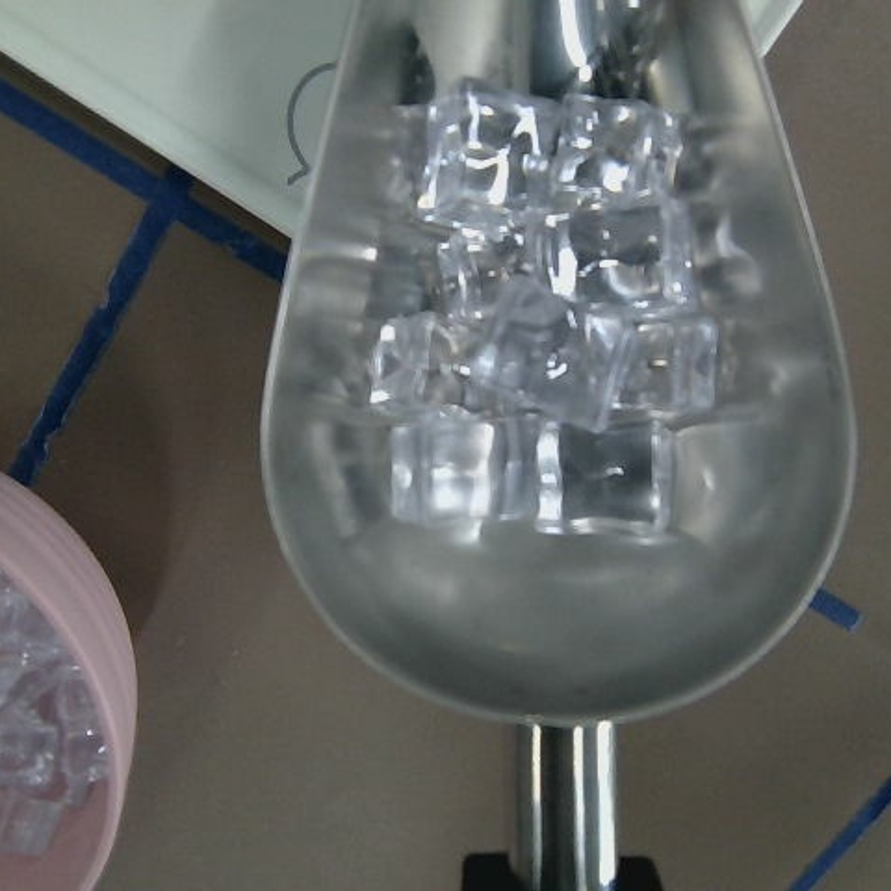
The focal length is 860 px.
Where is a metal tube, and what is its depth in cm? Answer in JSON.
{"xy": [565, 852], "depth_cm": 12.0}
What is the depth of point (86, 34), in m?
0.285
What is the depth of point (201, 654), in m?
0.360
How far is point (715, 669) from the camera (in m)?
0.140
